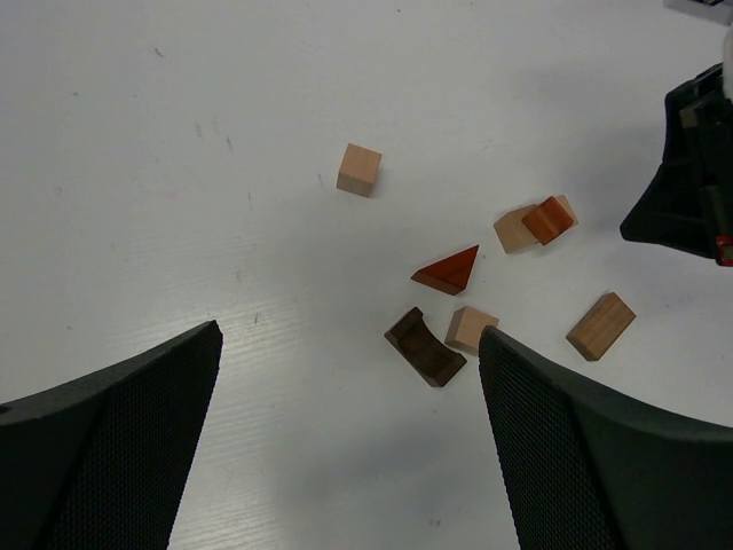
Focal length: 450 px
Say whether the tan cube at (470, 321) is less than 100 mm from the pincer tips. Answer: no
